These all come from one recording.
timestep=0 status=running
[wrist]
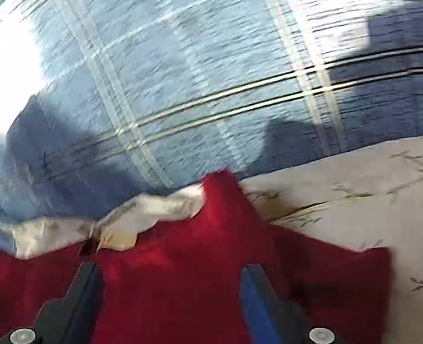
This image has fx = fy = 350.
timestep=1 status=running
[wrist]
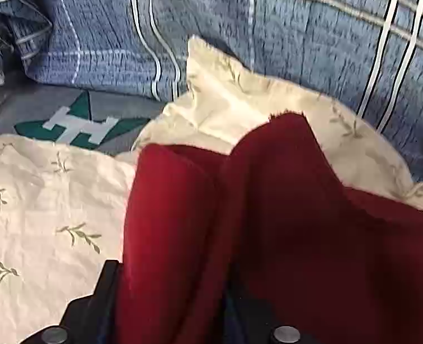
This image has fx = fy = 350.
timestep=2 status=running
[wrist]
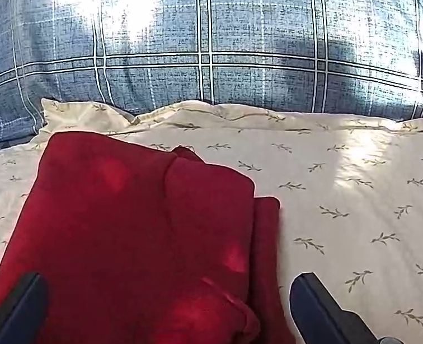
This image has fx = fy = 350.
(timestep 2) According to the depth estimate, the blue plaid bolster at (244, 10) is 438 millimetres from the camera.
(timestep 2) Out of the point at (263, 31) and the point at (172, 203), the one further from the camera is the point at (263, 31).
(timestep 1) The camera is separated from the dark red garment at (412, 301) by 122 millimetres.
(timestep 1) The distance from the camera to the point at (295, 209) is 132 millimetres.
